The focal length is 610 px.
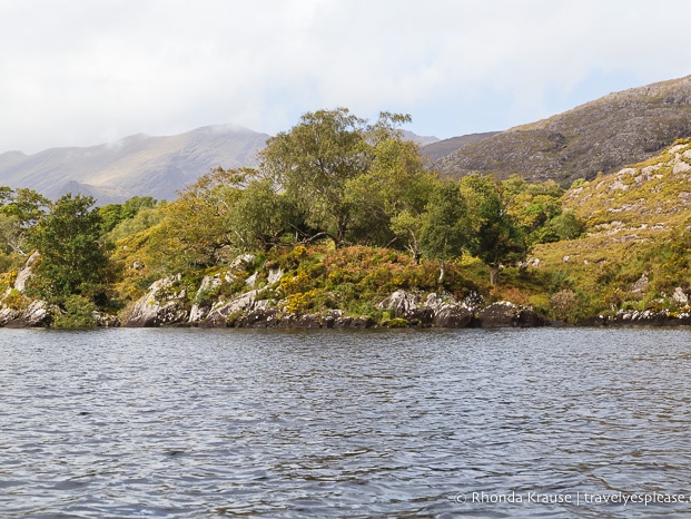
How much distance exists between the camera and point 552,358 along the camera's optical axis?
124 ft

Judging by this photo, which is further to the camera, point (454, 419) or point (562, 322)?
point (562, 322)

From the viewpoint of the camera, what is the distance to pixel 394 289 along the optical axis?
7288cm

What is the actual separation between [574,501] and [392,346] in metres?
33.7

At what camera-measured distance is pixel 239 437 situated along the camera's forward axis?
1806 cm

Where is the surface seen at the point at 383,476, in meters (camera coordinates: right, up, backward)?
(0.88, -5.04, -14.20)

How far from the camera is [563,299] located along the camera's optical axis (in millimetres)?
73917

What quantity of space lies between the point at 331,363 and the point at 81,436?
19257 mm

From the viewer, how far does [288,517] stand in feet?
37.8

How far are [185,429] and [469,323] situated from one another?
53.3 metres

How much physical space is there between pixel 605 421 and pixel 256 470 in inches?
454

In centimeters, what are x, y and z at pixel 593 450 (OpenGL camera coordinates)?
(653, -502, -1612)

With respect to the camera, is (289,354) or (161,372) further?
(289,354)

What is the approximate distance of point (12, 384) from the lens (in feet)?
93.7

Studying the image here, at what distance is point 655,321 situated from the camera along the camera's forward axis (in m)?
67.1

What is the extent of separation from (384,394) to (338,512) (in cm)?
1370

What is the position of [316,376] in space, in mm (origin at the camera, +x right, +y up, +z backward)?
(-1456, -5914, -30688)

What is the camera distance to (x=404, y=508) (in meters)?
12.0

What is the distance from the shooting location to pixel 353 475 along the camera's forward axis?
14338 mm

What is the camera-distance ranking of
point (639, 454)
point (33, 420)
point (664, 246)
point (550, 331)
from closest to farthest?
point (639, 454)
point (33, 420)
point (550, 331)
point (664, 246)

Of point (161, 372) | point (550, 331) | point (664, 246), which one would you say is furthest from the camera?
point (664, 246)

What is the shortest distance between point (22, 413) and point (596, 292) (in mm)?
68510

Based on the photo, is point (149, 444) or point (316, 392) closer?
point (149, 444)
